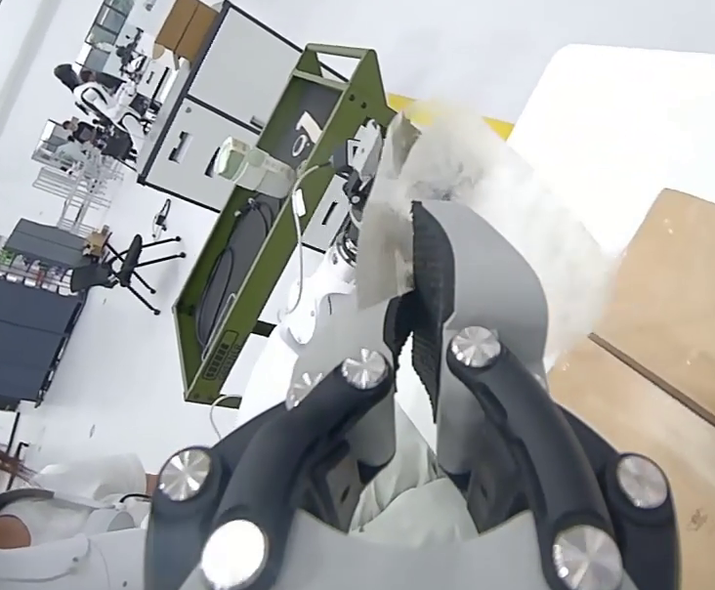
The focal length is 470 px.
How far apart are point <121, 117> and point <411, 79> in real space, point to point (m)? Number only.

3.05

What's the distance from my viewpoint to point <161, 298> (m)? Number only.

4.00

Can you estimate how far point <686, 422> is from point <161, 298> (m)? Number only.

4.14

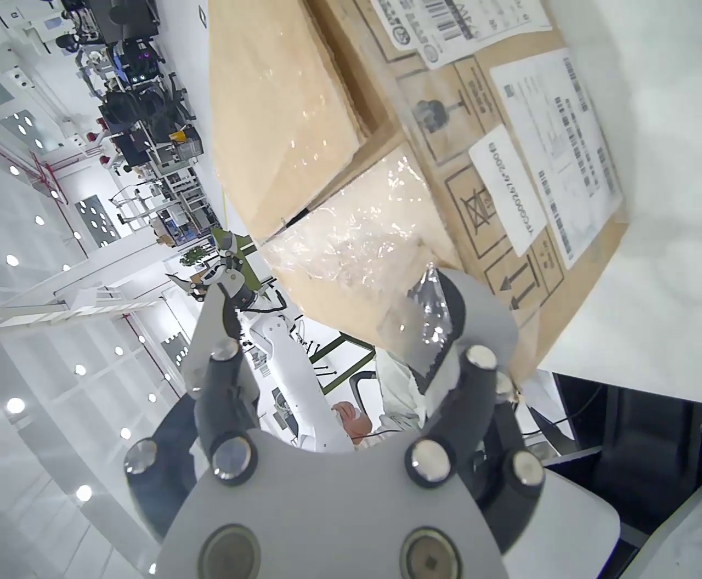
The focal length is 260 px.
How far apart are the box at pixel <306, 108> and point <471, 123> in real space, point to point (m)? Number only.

0.07

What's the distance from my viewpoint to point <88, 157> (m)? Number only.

5.11

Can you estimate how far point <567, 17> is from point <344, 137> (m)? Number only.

0.17

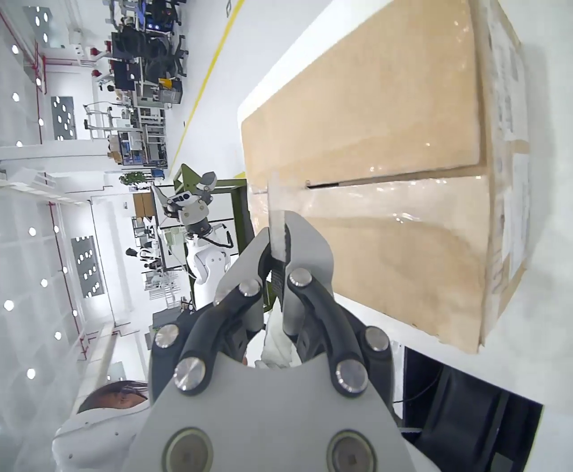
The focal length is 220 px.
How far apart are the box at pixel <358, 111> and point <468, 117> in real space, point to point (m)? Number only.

0.08

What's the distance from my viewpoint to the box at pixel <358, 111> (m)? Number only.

0.17

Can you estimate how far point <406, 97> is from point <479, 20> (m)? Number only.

0.05

